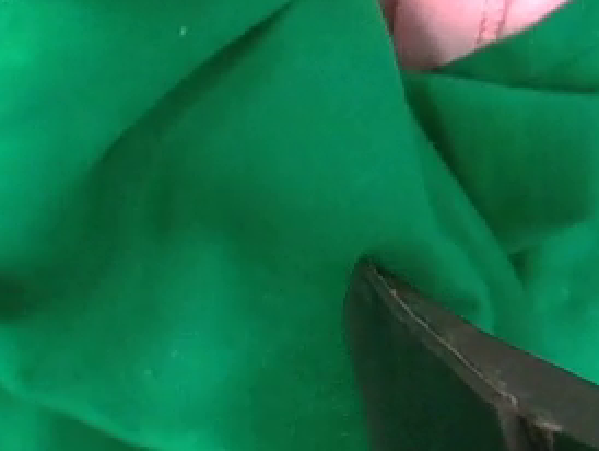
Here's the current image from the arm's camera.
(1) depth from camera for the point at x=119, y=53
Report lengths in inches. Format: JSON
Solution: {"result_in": 4.5}
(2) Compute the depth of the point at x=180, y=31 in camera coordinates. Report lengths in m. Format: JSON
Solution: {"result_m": 0.118}
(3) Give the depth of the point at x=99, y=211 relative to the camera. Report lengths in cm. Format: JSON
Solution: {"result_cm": 13.6}
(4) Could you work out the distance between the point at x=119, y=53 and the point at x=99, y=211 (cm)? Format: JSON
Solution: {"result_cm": 3.0}
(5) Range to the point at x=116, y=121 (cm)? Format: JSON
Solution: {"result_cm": 12.3}
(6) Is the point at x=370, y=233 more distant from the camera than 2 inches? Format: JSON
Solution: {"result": true}
